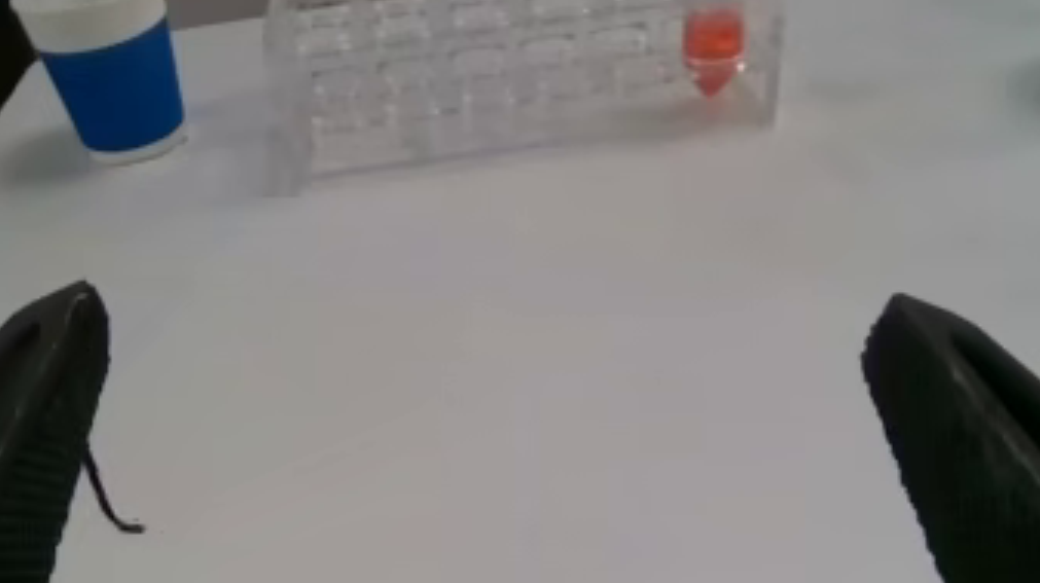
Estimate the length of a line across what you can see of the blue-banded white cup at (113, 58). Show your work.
Physical size ≈ 6.3 cm
Endpoints: (49, 70), (171, 49)
Size in the image = √((171 - 49)² + (70 - 49)²) = 124 px
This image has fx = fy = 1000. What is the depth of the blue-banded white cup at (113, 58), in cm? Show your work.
Depth = focal length × physical size / size in the image = 1000 × 6.3 / 124 = 50.8 cm
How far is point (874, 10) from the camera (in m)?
0.555
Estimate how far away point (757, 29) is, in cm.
45.7
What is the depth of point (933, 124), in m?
0.456
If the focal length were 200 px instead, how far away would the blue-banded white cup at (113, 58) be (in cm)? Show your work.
Depth = focal length × physical size / size in the image = 200 × 6.3 / 124 = 10.2 cm
